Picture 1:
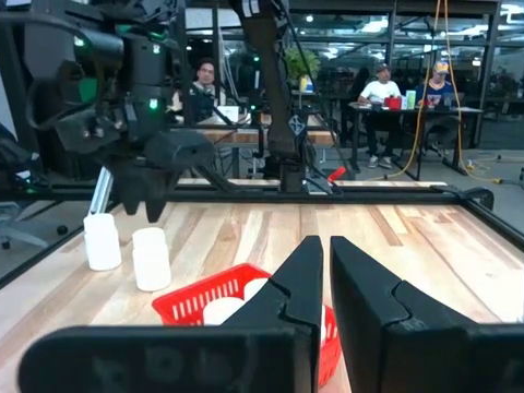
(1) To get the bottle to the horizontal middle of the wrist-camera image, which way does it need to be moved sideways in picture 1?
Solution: right
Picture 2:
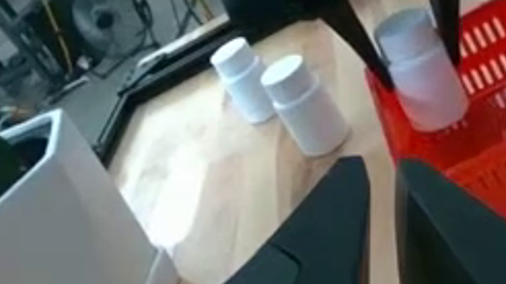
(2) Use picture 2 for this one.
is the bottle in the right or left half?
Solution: right
